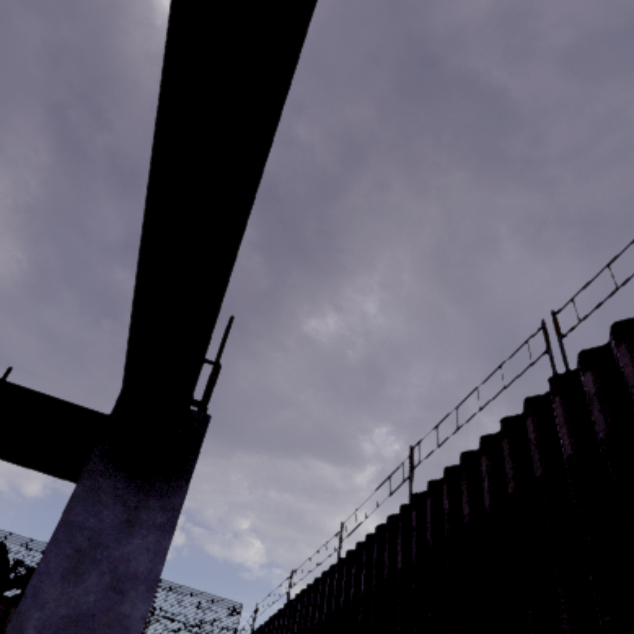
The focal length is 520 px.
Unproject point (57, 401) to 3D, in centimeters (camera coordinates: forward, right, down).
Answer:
(313, -167, 56)

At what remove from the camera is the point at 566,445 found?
249 inches

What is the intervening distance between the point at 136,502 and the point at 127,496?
2.4 inches

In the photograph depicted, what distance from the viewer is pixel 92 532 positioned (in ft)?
8.21

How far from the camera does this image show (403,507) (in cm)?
959

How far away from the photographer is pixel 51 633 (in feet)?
6.94

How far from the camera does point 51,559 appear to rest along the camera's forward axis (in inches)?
91.8

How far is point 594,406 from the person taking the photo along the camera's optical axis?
244 inches

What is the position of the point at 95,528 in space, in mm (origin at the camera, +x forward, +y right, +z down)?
(2522, -1183, 1142)

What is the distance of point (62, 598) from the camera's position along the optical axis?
87.8 inches

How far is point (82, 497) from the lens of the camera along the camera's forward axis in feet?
8.56

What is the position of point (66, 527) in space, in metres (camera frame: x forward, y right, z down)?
(2.47, -1.32, 1.12)

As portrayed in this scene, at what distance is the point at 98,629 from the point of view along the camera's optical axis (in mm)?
2199
